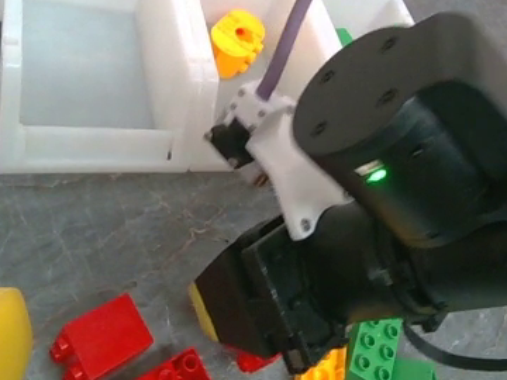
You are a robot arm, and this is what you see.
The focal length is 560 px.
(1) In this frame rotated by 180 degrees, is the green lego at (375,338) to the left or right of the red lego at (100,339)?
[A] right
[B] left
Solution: B
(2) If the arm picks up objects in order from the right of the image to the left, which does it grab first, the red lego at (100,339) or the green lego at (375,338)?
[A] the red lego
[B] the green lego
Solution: B
